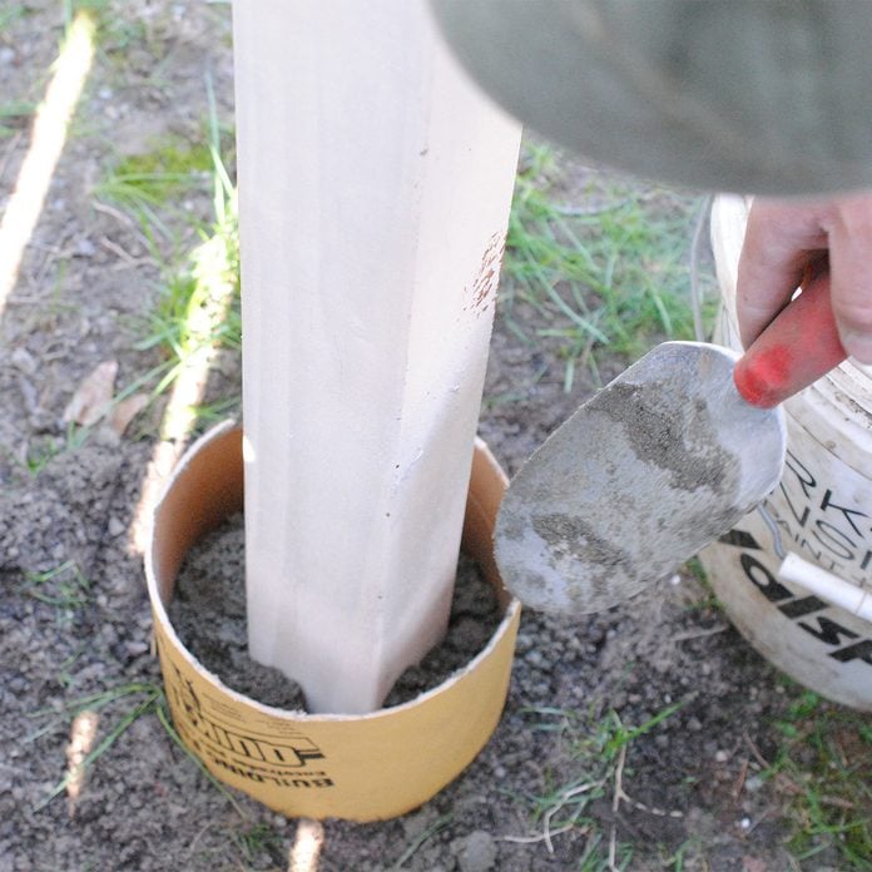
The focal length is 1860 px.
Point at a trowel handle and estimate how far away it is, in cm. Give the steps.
Pixel: (792, 348)
Edges: (749, 402), (828, 276)
Apparent span = √((828 − 749)² + (402 − 276)²) = 149 px
Actual span ≈ 6.8 cm
Depth = focal length × actual span / apparent span = 1860 × 6.8 / 149 = 84.9 cm
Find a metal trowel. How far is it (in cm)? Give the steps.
Pixel: (658, 464)
Edges: (510, 589), (831, 316)
Apparent span = √((831 − 510)² + (589 − 316)²) = 421 px
Actual span ≈ 21.0 cm
Depth = focal length × actual span / apparent span = 1860 × 21.0 / 421 = 92.8 cm
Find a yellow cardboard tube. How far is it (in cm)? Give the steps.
Pixel: (322, 742)
Edges: (153, 531), (450, 779)
Apparent span = √((450 − 153)² + (779 − 531)²) = 387 px
Actual span ≈ 21.5 cm
Depth = focal length × actual span / apparent span = 1860 × 21.5 / 387 = 103.3 cm
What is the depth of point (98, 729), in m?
1.108
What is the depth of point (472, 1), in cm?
57.3
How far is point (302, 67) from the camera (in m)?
0.742
